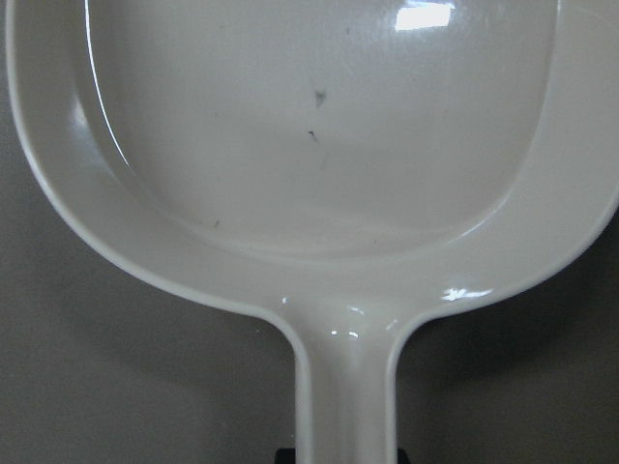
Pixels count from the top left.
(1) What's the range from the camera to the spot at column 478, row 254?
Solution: roughly 17.2 cm
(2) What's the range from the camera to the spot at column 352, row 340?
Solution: roughly 14.7 cm
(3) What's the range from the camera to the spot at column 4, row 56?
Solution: roughly 19.5 cm
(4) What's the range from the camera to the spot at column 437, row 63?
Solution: roughly 18.5 cm
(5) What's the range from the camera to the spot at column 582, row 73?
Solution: roughly 17.7 cm
